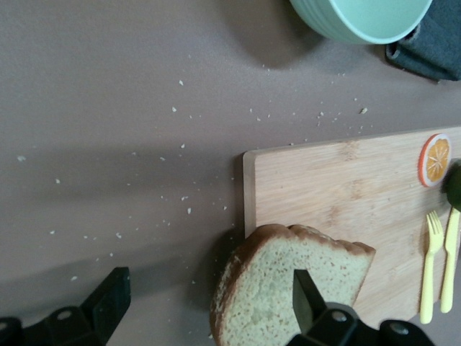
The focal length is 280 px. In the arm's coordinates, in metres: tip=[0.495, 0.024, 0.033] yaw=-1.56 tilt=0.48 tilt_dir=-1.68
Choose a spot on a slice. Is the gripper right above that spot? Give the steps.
Slice: pixel (266, 289)
Spot straight below the gripper: (189, 249)
Error right in the image ≈ 0.045 m
Error up in the image ≈ -0.026 m
Image right, in the arm's axes = (cos(yaw), sin(yaw)) = (cos(-1.56), sin(-1.56)) = (0.011, -1.000)
Image up, in the arm's axes = (-sin(yaw), cos(yaw)) = (1.000, 0.011)
Move = error right * image right + error up * image up = 0.045 * (0.011, -1.000) + (-0.026) * (1.000, 0.011) = (-0.026, -0.045) m
New position = tip + move = (0.495, 0.024) + (-0.026, -0.045) = (0.469, -0.021) m
Length of the move = sqrt((-0.026)^2 + (-0.045)^2) = 0.052 m
Lined up (within 0.02 m)? 0.052 >= 0.02, so no
